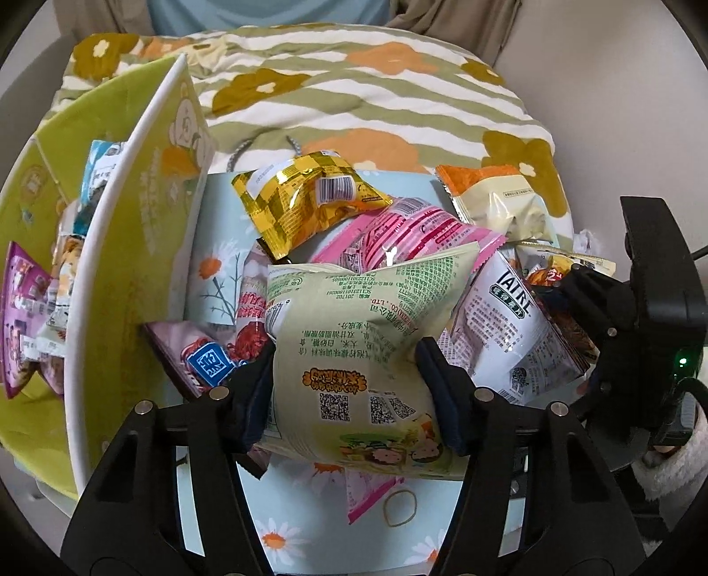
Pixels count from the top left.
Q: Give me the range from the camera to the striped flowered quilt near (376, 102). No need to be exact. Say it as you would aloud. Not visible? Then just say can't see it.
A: five hundred seventy-three millimetres
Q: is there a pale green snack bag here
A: yes
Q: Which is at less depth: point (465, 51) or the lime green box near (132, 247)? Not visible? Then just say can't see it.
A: the lime green box near (132, 247)
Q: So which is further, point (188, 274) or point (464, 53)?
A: point (464, 53)
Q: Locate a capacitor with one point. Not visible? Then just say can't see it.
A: can't see it
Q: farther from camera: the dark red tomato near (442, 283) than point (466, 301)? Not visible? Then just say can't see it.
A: can't see it
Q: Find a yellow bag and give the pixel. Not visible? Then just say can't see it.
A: (305, 199)
